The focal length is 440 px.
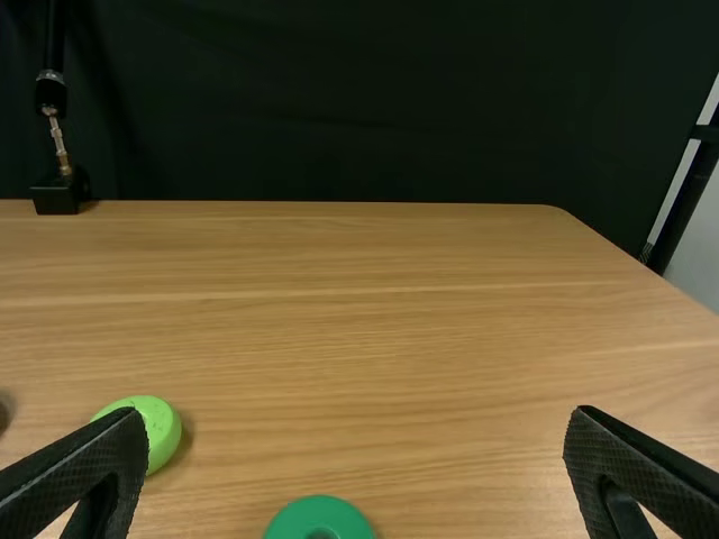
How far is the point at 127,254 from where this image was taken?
456 mm

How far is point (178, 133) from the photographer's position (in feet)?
2.119

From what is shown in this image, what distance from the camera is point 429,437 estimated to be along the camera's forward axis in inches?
11.29

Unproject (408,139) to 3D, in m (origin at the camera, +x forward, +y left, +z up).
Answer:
(0.693, -0.089, 0.209)

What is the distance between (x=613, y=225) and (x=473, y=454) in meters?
0.708

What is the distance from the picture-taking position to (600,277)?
1.617ft

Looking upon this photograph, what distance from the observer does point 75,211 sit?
0.532 metres

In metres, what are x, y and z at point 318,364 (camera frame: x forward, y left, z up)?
(0.338, 0.026, -0.072)

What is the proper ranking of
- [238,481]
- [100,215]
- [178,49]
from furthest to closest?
[178,49]
[100,215]
[238,481]

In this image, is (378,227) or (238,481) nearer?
(238,481)

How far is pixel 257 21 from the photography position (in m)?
0.591

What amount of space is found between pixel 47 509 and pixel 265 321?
31.3 centimetres

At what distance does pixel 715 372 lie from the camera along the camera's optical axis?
0.366 metres

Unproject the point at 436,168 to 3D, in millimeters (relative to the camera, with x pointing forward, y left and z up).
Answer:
(721, -139, 170)

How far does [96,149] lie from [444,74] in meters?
0.532

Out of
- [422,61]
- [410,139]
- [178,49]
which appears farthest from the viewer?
[410,139]

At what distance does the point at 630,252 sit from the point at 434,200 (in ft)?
1.401

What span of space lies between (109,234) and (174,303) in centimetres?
17.0

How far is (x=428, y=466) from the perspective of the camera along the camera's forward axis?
26.8cm

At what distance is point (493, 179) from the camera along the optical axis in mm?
743

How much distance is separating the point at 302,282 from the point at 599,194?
24.44 inches

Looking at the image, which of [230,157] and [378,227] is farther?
[230,157]

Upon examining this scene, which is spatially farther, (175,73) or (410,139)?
(410,139)
